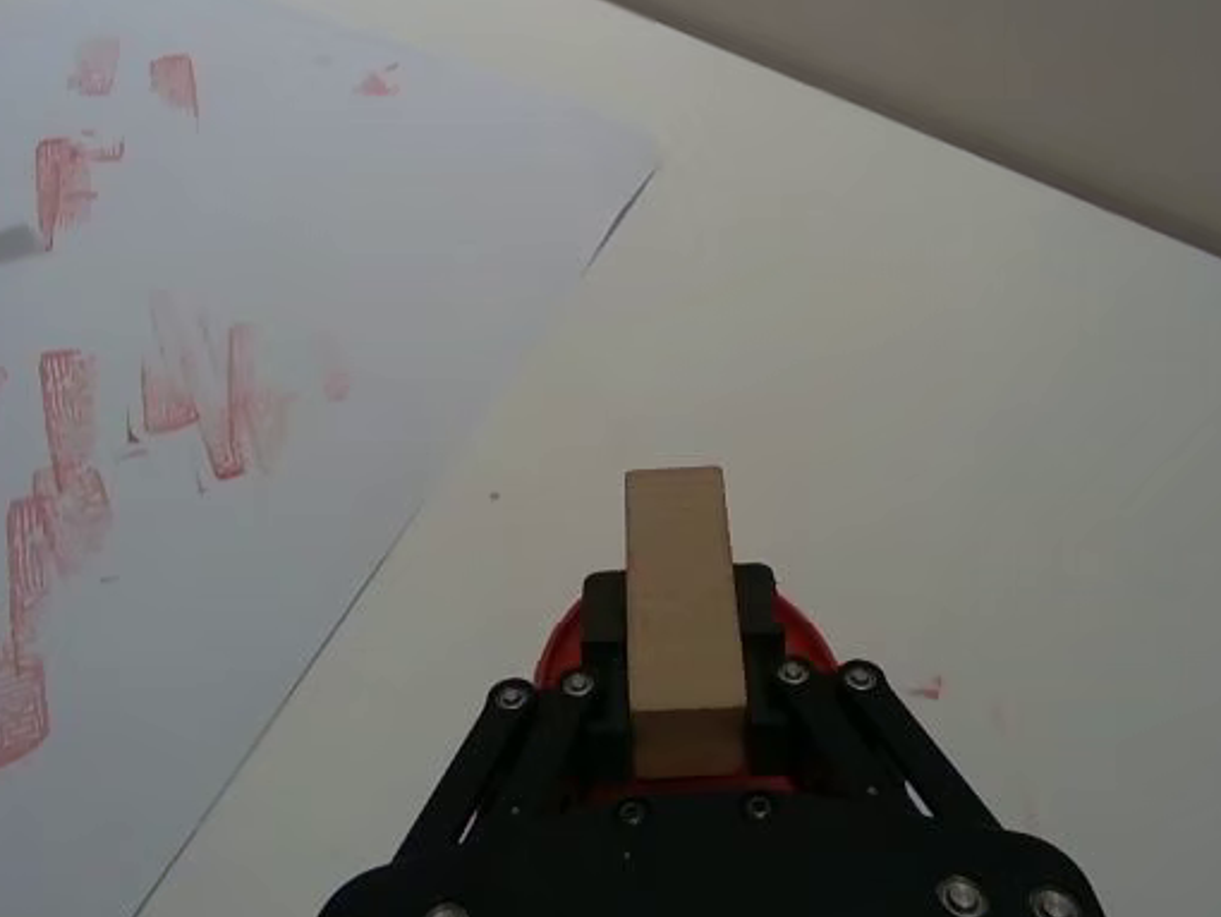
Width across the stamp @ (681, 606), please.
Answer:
1.7 cm
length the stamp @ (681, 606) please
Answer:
4.9 cm
